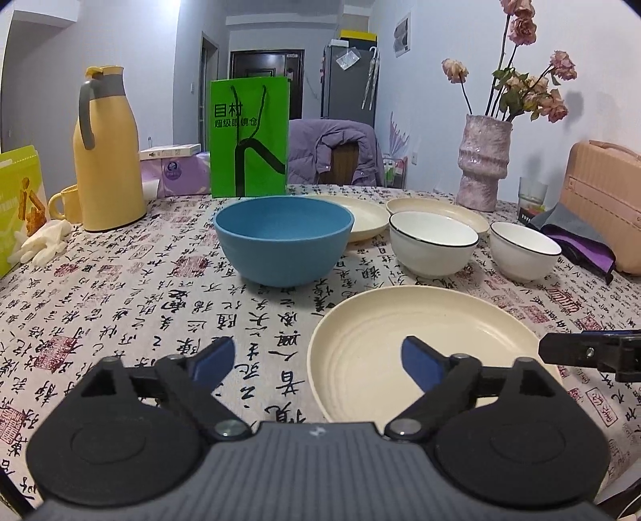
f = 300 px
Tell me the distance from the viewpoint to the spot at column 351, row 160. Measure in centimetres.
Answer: 129.0 cm
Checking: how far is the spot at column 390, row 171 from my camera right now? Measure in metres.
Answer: 2.050 m
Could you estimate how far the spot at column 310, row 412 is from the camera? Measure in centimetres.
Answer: 18.6 cm
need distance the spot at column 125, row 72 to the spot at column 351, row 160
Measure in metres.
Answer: 2.623 m
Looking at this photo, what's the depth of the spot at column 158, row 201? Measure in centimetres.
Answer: 59.6 cm
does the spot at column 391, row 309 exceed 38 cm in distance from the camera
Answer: no
